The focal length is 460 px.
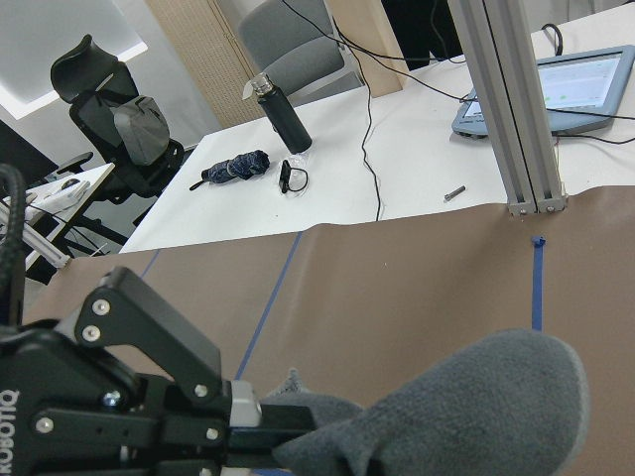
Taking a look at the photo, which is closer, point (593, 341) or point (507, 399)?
point (507, 399)

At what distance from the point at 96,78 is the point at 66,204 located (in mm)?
843

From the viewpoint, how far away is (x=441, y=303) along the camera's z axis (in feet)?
1.92

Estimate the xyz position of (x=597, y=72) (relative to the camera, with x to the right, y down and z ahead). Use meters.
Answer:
(0.517, -0.303, 0.846)

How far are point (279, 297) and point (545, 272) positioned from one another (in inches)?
15.45

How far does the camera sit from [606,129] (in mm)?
782

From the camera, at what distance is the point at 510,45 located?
45.0cm

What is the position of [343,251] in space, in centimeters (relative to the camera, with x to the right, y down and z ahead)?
(4.1, 2.4, 74.3)

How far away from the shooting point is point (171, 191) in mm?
1516

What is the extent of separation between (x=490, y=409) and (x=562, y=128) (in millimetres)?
773

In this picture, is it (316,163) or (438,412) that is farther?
(316,163)

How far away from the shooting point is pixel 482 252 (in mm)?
608

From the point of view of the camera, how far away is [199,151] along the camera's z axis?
163.6 cm

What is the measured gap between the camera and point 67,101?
91.87 inches

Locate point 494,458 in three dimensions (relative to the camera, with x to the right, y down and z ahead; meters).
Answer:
(0.065, 0.082, 0.168)

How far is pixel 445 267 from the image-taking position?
621 mm

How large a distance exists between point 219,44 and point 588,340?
253.4cm

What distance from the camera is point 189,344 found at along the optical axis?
194 mm

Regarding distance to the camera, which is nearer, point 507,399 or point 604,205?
point 507,399

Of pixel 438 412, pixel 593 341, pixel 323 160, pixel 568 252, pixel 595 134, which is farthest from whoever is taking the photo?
pixel 323 160

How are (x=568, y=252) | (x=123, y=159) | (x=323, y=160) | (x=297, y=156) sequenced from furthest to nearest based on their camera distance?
(x=123, y=159) → (x=297, y=156) → (x=323, y=160) → (x=568, y=252)

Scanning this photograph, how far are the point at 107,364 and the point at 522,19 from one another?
17.73 inches

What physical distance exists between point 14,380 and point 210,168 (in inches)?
49.57
